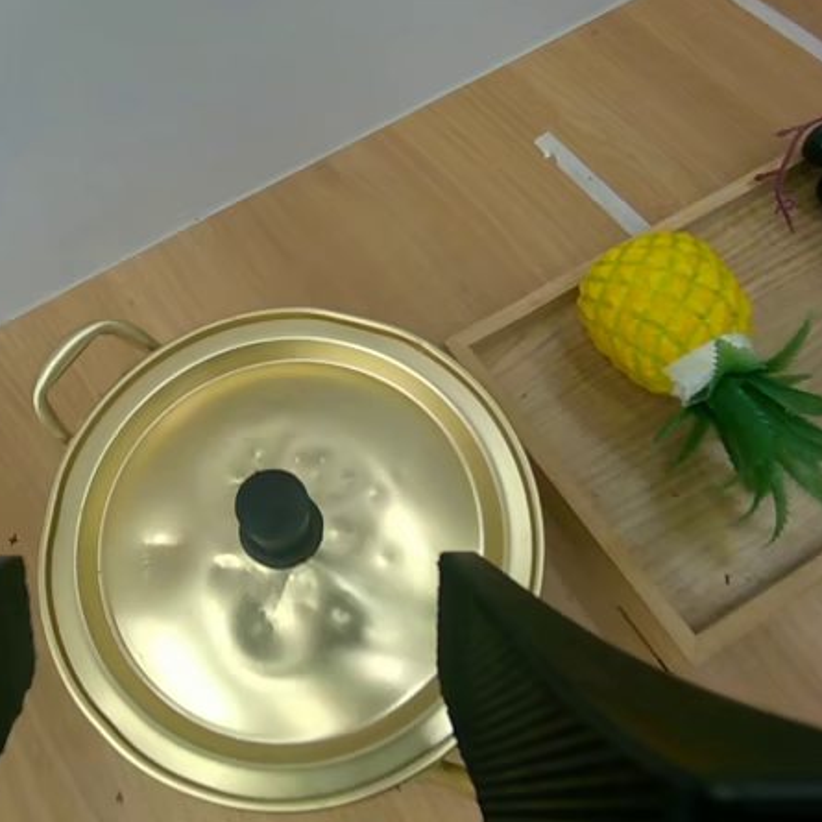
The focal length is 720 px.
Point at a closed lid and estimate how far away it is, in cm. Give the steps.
Pixel: (370, 501)
Opposite edges: (159, 780), (407, 332)
Apparent span = sqrt((407 - 159)**2 + (780 - 332)**2) = 512 px
True span ~ 16.9 cm
Distance = focal length * true span / apparent span = 720 * 16.9 / 512 = 23.8 cm
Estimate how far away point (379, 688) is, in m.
0.22
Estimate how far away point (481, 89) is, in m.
0.42
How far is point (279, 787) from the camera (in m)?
0.21
